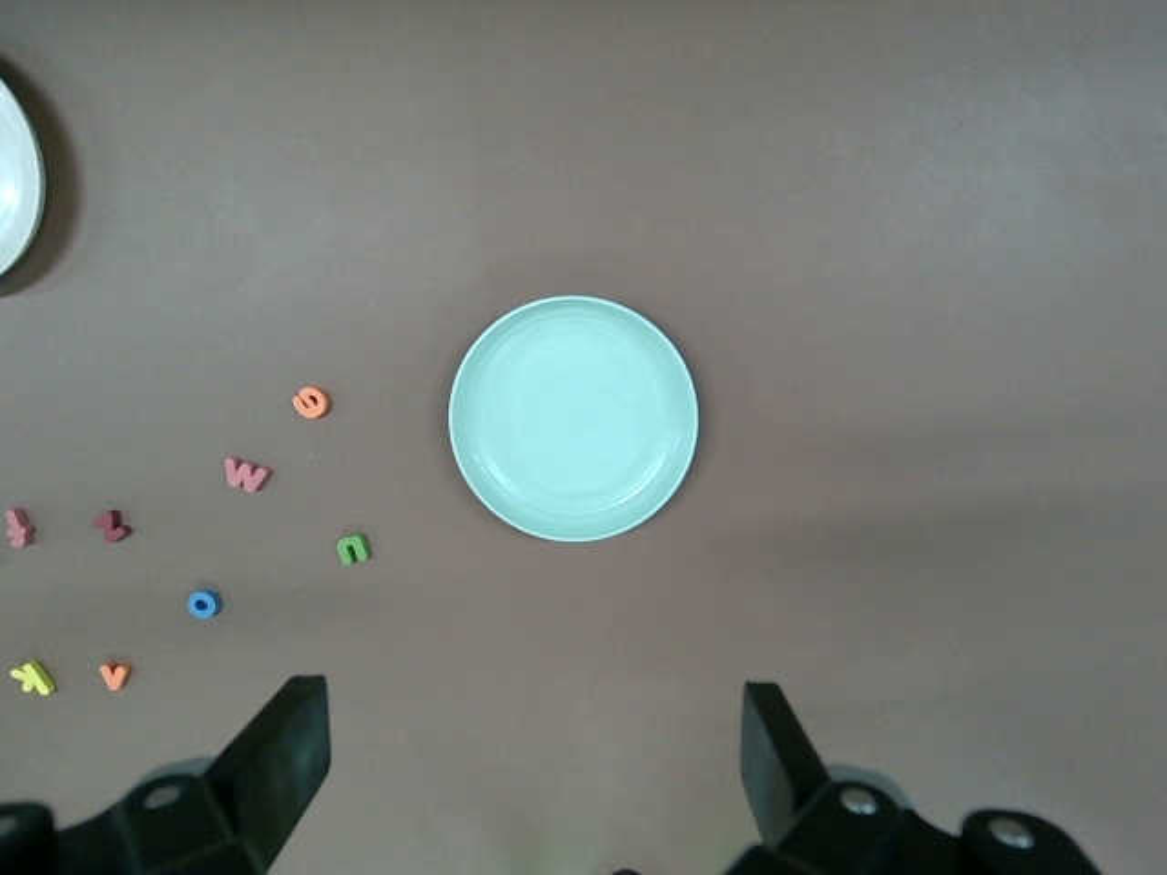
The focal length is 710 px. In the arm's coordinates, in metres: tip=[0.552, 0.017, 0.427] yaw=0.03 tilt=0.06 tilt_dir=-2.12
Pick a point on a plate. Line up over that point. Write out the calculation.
Plate: at (573, 400)
Where the gripper would land: (587, 426)
Error right in the image ~ -0.011 m
Error up in the image ~ 0.022 m
Image right, in the arm's axes = (cos(yaw), sin(yaw)) = (cos(0.03), sin(0.03)) = (1.000, 0.030)
Image up, in the arm's axes = (-sin(yaw), cos(yaw)) = (-0.030, 1.000)
Move = error right * image right + error up * image up = -0.011 * (1.000, 0.030) + 0.022 * (-0.030, 1.000) = (-0.012, 0.022) m
Goal = tip + move = (0.552, 0.017) + (-0.012, 0.022) = (0.540, 0.039) m
Distance to move = sqrt((-0.012)**2 + 0.022**2) = 0.025 m
Lined up already (within 0.02 m)? 0.025 >= 0.02, so no
